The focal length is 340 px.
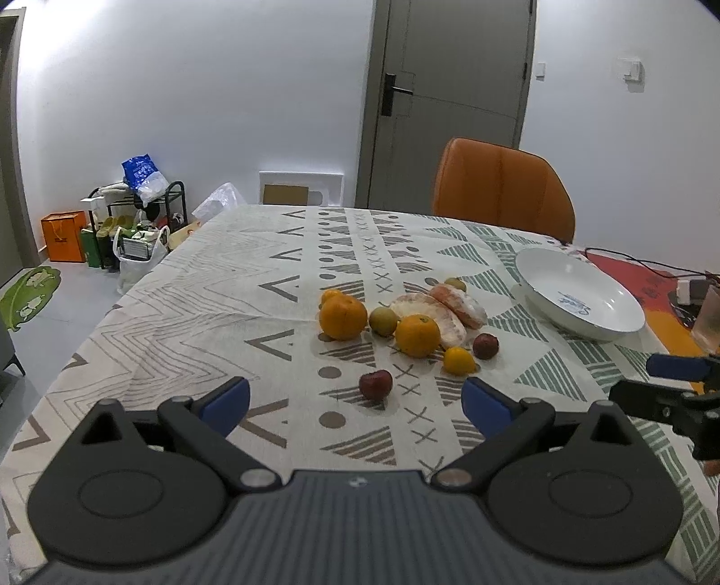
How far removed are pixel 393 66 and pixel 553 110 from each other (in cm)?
81.1

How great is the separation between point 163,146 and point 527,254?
186.4cm

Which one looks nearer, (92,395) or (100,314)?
(92,395)

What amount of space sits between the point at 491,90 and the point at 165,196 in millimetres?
1780

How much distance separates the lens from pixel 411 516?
0.049 metres

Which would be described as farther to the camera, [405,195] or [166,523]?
[405,195]

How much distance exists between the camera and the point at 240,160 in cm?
158.1

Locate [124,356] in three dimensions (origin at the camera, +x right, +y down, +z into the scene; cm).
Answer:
(-20.0, 4.8, 23.5)

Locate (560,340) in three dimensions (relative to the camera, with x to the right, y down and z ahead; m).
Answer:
(0.220, 0.043, 0.315)

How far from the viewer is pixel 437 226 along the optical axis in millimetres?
560

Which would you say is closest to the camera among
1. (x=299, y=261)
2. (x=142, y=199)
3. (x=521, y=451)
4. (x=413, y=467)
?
(x=521, y=451)

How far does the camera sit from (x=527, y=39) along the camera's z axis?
1.216 meters

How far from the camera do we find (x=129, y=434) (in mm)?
64

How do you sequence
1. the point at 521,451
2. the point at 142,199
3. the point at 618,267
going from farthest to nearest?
the point at 142,199 > the point at 618,267 > the point at 521,451

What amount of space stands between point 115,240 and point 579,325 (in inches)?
72.40

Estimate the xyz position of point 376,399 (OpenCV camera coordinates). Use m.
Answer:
(0.014, 0.071, 0.232)

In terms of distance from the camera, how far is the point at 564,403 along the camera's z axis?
0.786 feet

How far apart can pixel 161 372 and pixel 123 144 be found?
1958mm

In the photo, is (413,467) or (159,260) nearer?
(413,467)

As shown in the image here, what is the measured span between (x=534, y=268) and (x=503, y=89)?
5.078 feet

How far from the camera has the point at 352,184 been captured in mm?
1681

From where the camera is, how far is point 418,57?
4.344 ft

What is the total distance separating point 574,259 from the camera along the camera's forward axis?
0.433 metres
